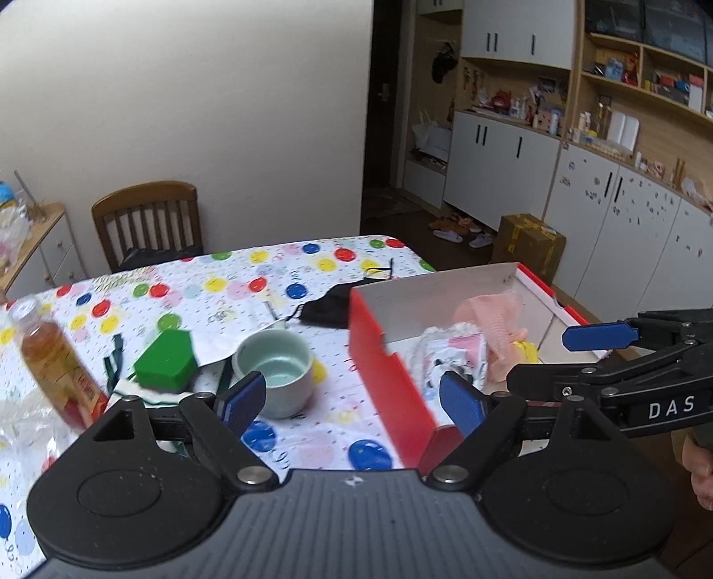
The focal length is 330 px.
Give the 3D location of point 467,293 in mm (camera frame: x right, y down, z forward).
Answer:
(163, -4, 460)

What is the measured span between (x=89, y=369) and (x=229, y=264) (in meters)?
0.330

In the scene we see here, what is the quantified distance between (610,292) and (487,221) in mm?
1052

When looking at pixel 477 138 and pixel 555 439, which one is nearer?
pixel 555 439

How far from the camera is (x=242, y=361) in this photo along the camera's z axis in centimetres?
34.1

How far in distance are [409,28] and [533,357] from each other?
3065 millimetres

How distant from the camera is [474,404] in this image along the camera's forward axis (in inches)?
3.97

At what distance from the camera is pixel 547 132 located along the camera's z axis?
1.617 metres

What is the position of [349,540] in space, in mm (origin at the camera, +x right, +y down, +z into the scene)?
(-1, 37, 41)

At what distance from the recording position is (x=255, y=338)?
0.359 metres

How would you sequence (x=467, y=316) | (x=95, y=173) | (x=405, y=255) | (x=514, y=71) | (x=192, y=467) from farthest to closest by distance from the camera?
(x=514, y=71)
(x=95, y=173)
(x=405, y=255)
(x=467, y=316)
(x=192, y=467)

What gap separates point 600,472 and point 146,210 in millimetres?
1342

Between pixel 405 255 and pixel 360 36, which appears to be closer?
pixel 405 255

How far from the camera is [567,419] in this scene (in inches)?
2.78

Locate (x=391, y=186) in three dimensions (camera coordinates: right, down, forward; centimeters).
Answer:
(37.8, -109.2, 319.6)

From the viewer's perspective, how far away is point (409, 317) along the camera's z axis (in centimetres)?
44.4

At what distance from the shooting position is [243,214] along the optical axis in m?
1.254

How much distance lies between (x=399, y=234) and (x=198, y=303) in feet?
6.739

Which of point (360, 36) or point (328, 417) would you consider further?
point (360, 36)

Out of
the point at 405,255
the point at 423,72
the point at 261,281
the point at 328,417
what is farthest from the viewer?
the point at 423,72

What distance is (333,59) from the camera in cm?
104.1

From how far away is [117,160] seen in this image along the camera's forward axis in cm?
89.9

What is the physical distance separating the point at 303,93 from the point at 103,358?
1.116 metres
